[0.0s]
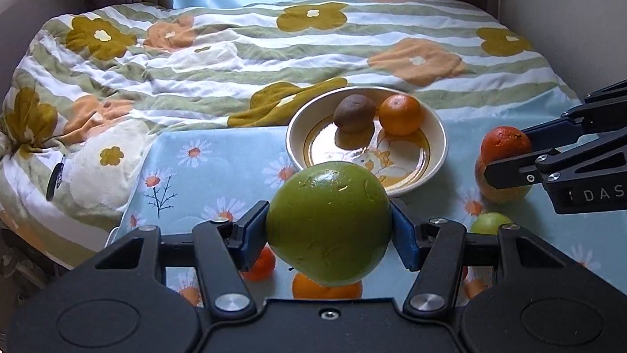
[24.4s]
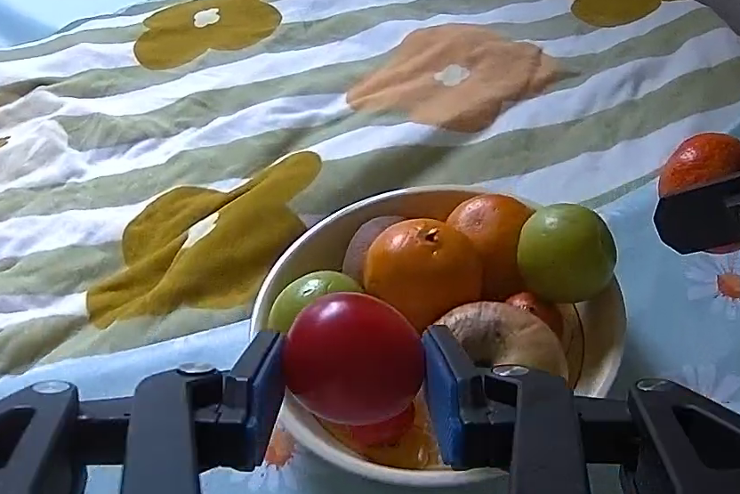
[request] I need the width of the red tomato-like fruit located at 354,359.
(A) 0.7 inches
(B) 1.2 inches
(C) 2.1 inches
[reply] B
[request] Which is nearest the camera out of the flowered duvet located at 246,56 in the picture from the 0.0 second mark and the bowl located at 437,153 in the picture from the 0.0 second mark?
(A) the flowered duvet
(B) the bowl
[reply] B
